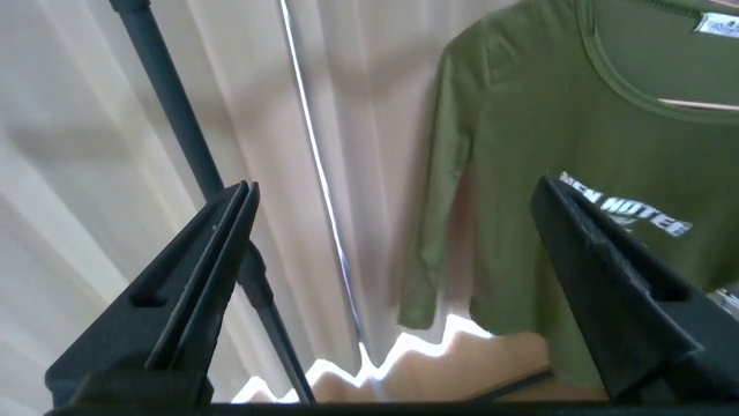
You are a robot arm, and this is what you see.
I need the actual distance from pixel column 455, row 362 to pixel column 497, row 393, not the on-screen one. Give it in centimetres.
12.7 cm
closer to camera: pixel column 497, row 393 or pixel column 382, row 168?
pixel column 382, row 168
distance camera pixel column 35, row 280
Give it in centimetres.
56.6 cm
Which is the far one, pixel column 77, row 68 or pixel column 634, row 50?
pixel column 77, row 68
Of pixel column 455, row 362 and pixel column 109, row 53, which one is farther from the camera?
pixel column 455, row 362
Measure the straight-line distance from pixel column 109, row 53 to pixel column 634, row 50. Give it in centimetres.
51.6 cm
